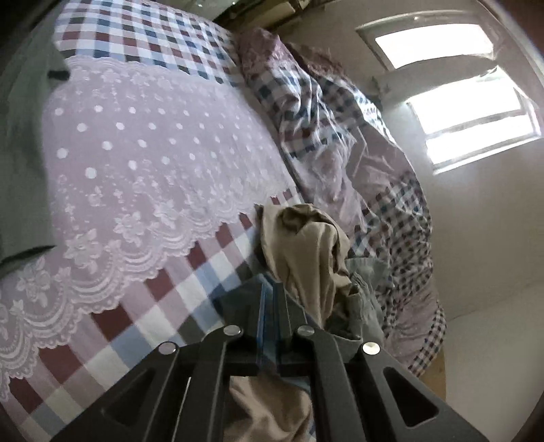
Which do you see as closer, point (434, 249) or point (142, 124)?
point (142, 124)

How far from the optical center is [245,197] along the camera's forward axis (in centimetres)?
27.7

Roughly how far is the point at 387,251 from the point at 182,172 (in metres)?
0.640

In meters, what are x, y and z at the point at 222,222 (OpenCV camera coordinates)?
(-0.049, -0.014, 0.225)

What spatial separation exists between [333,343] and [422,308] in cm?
103.6

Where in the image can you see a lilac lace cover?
[136, 153]

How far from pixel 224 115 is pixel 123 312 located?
30.4 cm

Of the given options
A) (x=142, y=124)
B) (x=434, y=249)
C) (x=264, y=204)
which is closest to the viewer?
(x=142, y=124)

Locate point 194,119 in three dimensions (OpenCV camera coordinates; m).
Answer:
(-0.094, -0.150, 0.230)

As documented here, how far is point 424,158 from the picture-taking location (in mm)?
852

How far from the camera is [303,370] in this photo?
0.212 ft

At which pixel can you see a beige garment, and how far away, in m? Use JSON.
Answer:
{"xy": [316, 245], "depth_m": 0.254}

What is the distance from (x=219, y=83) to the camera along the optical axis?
0.303 meters

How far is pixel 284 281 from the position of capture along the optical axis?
23.9cm

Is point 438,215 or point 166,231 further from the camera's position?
point 438,215

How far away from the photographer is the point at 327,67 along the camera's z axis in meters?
0.595

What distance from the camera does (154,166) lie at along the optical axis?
0.163 m

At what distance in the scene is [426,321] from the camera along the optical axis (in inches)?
28.19

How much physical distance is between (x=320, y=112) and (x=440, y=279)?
1324 millimetres
